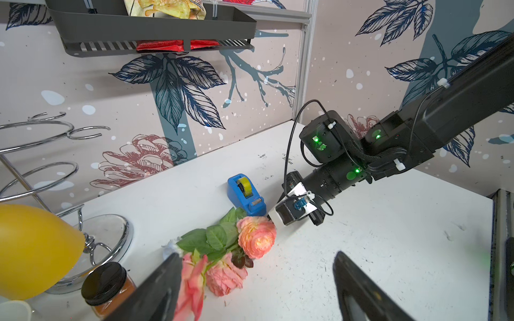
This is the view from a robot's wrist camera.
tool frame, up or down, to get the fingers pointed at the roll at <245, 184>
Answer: down
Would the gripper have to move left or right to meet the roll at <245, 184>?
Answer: left
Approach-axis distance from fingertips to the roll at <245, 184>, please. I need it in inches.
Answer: 12.0 in
